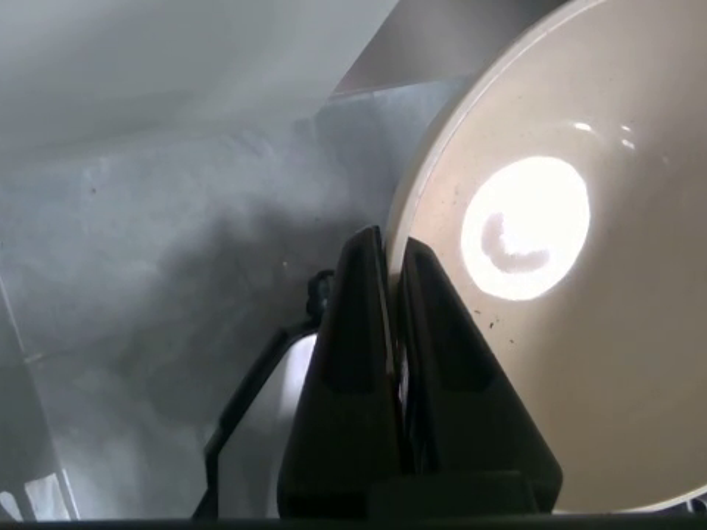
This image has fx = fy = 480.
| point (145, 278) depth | 0.654 m |
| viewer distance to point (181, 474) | 0.696 m |
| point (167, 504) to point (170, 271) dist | 0.345 m |
